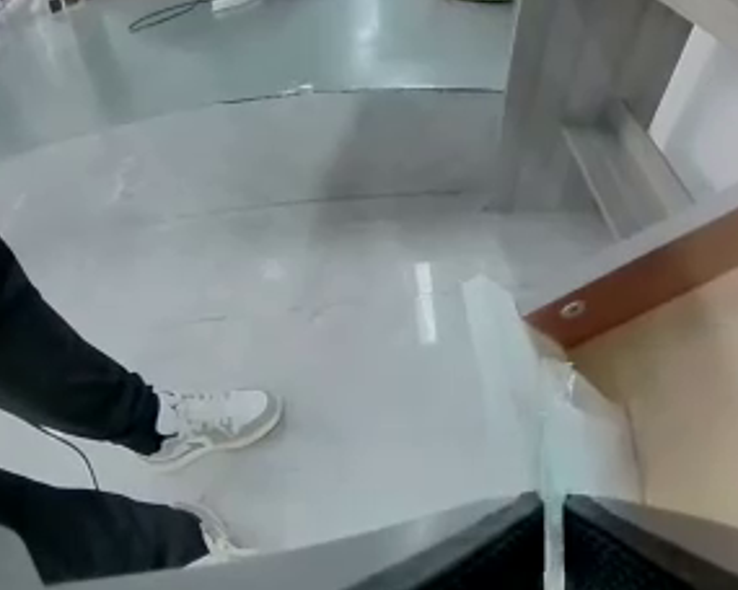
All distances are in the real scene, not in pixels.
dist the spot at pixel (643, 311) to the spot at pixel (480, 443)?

50.8 centimetres

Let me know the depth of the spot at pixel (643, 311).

16.7 centimetres

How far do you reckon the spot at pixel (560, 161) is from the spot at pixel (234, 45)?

95.2 centimetres

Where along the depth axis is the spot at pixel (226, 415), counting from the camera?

68.7 centimetres

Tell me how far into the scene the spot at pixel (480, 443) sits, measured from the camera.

61.3 centimetres

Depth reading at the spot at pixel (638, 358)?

16.5 centimetres

